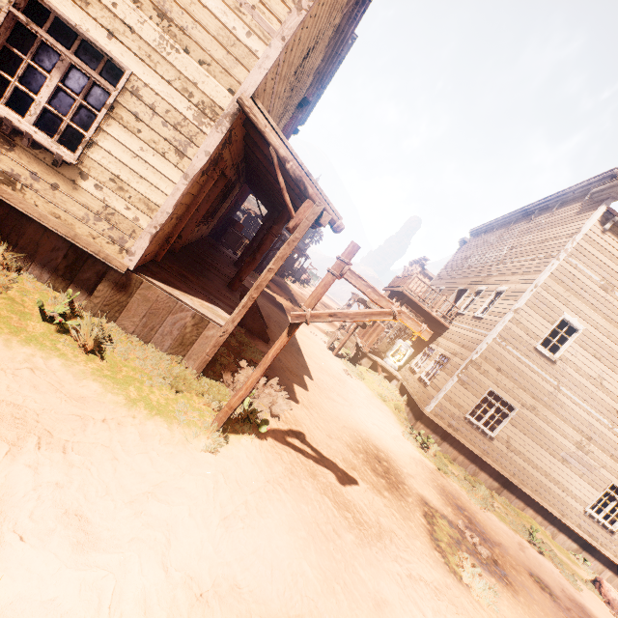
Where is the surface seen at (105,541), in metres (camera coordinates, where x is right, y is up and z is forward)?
(-1.66, -1.90, 2.52)

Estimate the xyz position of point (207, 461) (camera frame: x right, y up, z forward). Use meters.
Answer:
(-1.31, -1.95, 3.97)

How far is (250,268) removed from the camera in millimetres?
8117

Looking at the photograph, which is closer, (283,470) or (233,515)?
(233,515)

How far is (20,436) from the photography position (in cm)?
274

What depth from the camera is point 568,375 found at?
12.1m

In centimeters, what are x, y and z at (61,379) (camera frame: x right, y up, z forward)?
(-286, -81, 357)

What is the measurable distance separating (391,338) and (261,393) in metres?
20.6

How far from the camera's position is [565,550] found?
12.5m

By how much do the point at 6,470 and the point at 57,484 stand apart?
1.24 ft

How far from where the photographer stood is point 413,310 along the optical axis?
21.5 metres

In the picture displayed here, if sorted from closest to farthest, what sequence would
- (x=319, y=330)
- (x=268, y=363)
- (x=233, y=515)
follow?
(x=233, y=515) → (x=268, y=363) → (x=319, y=330)

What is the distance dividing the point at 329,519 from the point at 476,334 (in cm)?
1129

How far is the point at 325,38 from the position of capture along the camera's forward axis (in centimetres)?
787

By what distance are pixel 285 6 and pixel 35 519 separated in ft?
21.0

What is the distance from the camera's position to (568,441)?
12.3 metres

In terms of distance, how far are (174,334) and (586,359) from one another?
14786 millimetres

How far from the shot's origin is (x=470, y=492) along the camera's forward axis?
1048 centimetres

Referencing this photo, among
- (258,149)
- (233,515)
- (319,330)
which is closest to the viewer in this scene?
(233,515)

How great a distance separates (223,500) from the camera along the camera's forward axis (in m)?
3.60

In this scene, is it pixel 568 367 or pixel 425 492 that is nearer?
pixel 425 492

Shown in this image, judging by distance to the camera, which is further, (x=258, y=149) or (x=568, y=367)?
(x=568, y=367)

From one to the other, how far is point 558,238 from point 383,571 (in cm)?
1418
